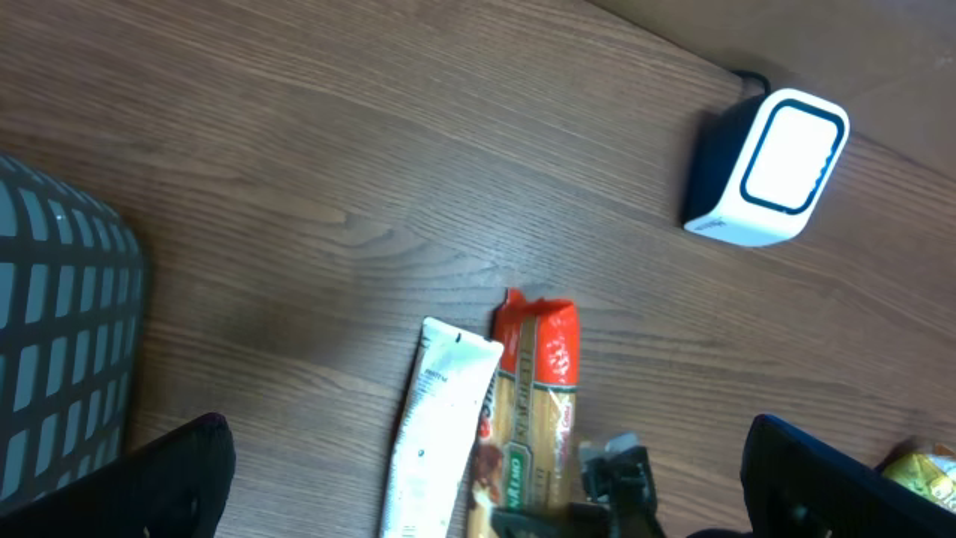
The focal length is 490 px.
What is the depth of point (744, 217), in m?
0.40
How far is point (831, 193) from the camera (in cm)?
49.8
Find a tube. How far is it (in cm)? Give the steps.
Location: (456, 360)
Endpoints: (400, 426), (471, 442)
Size in pixels = √((471 − 400)² + (442 − 426)²) = 73 px
Physical size ≈ 5.8 cm
Distance = focal length × physical size / size in pixels = 490 × 5.8 / 73 = 38.9 cm
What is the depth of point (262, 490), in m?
0.37
